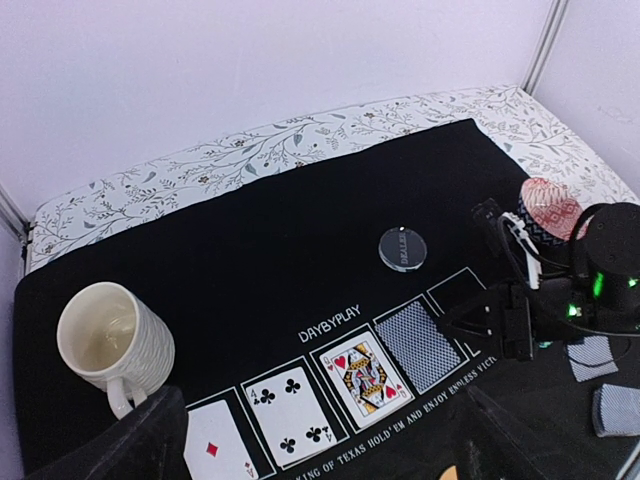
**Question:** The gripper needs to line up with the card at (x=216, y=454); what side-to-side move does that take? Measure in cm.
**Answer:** left 9

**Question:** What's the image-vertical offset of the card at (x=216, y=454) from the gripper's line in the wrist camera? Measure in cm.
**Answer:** down 21

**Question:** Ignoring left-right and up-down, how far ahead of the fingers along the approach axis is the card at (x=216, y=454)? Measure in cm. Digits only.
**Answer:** 9

